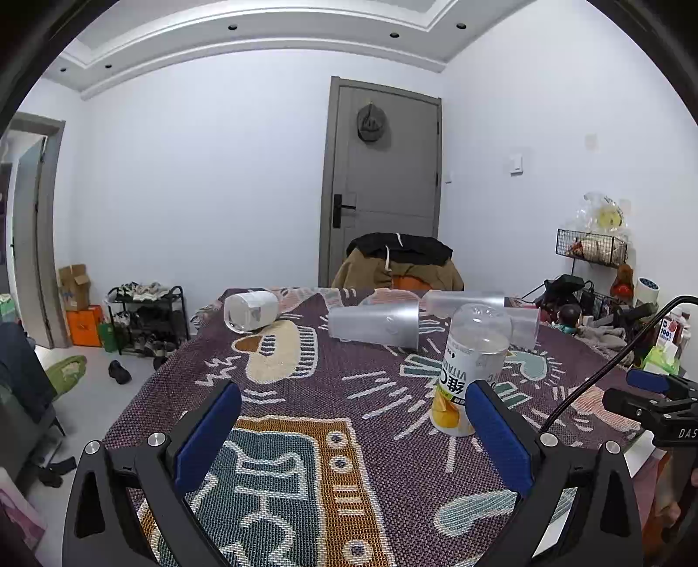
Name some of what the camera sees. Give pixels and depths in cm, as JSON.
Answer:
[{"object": "patterned cloth", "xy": [306, 393], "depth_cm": 30.9}, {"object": "shoe rack", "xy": [146, 314], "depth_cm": 150.9}, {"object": "white label", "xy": [465, 363], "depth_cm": 21.9}]

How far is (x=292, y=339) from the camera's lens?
0.45 meters

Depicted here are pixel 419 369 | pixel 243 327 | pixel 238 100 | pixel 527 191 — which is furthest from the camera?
pixel 238 100

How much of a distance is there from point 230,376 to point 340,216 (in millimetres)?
1621

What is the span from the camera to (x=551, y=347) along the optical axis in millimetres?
446

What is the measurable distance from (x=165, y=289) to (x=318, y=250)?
3.743ft

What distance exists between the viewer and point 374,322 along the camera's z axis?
42.7 cm

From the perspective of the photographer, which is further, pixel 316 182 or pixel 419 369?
pixel 316 182

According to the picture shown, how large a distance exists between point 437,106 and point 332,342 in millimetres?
2145

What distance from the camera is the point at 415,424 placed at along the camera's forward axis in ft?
0.86

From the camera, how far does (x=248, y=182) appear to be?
159.4 cm

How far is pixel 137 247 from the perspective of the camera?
1.53m

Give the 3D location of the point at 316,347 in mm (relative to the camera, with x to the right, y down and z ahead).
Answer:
(-57, 72, 430)

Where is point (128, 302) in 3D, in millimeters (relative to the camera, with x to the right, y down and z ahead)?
(-1566, -2, 1407)

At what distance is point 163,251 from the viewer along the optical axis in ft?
5.22

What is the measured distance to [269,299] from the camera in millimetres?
484

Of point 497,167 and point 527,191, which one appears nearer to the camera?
point 527,191

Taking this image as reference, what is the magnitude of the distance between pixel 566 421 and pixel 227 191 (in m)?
1.97
